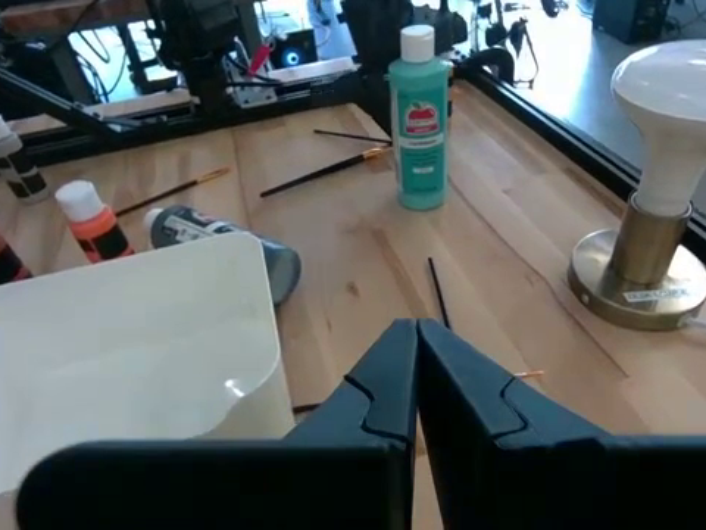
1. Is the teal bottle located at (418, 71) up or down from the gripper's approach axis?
Up
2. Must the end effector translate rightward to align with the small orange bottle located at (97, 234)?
No
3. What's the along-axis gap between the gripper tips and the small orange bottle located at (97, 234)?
26.3 centimeters
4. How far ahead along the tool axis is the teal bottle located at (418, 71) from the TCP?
32.2 centimeters
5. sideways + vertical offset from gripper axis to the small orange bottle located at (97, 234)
23.3 centimeters left and 5.7 centimeters down
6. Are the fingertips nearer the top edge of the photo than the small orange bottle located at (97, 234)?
No
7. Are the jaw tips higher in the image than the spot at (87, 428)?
Yes
